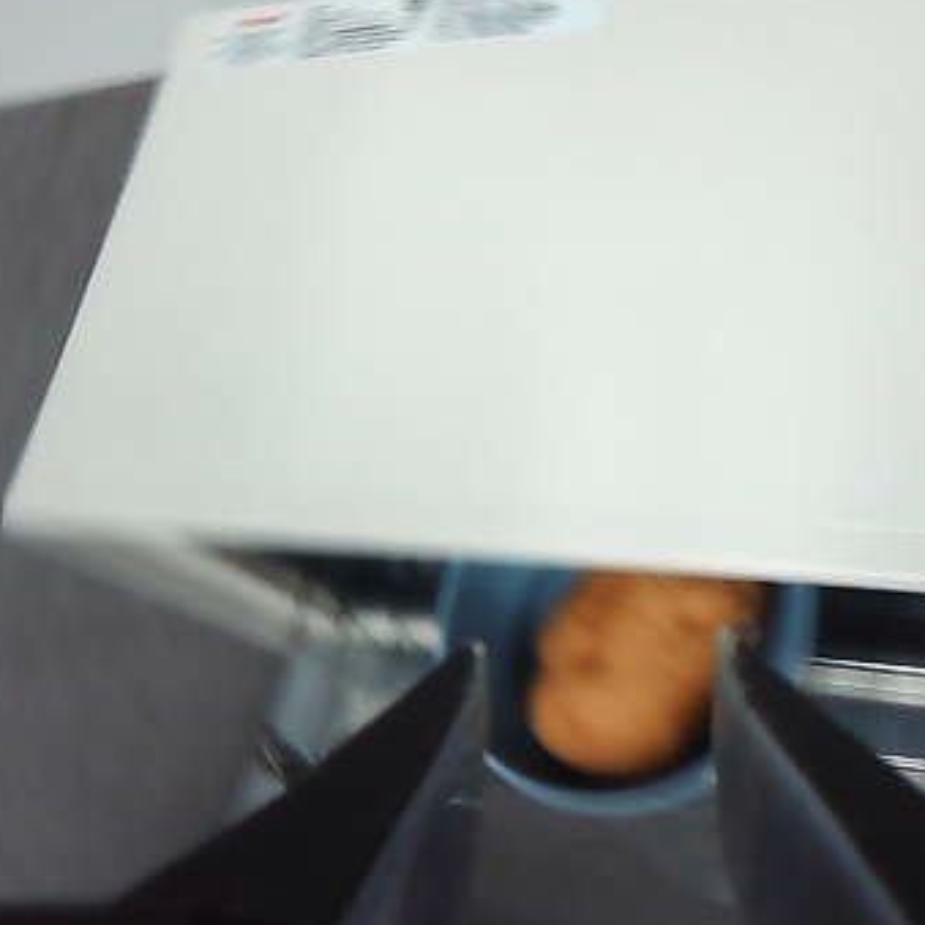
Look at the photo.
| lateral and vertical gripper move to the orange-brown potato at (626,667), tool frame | 0.4 cm to the right and 11.7 cm down |
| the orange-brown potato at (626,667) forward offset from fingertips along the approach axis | 18.8 cm |
